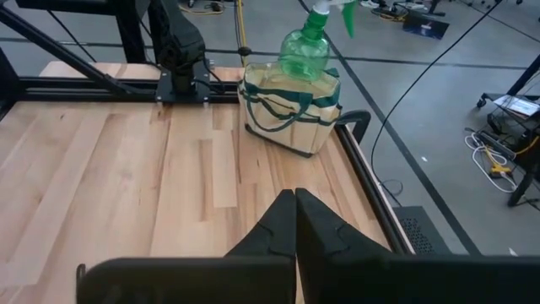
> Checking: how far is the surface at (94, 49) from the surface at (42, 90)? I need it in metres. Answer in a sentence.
I get 2.27 m.
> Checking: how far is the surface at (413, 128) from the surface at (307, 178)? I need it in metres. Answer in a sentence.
I get 2.00 m.
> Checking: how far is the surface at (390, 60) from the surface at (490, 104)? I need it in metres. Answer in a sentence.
I get 1.07 m.
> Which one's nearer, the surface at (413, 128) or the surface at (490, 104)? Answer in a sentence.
The surface at (413, 128) is nearer the lens.
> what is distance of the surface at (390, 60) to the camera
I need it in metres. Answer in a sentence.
It's 3.09 m away.
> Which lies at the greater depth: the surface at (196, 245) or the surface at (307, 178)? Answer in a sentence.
The surface at (307, 178), it's more distant.
